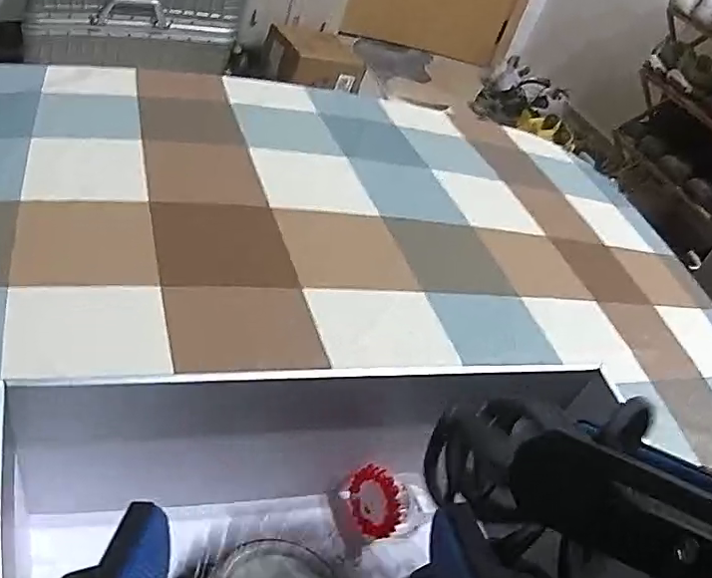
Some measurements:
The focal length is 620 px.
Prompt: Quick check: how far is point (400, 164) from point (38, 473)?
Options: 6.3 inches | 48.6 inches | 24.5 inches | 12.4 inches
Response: 12.4 inches

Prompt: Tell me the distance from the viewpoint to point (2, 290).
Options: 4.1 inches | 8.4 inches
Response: 8.4 inches

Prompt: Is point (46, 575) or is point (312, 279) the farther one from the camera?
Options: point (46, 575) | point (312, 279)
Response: point (312, 279)

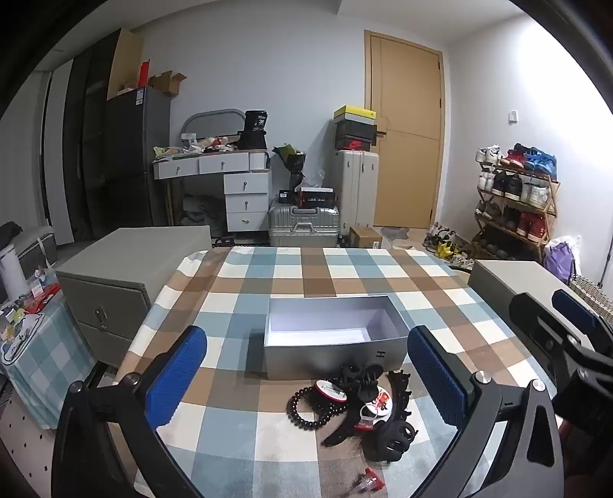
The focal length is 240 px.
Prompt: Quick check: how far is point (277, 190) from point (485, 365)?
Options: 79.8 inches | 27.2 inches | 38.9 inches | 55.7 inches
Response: 79.8 inches

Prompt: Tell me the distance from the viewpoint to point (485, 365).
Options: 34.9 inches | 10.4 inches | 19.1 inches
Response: 10.4 inches

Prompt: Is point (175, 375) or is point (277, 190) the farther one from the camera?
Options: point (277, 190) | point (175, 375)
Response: point (277, 190)

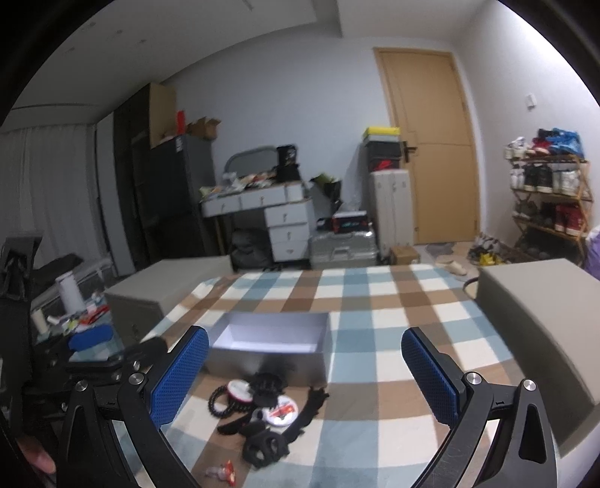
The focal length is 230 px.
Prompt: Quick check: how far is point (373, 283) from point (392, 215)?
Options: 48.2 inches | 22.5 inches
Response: 48.2 inches

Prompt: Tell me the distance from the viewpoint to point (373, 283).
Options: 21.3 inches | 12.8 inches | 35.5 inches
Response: 21.3 inches

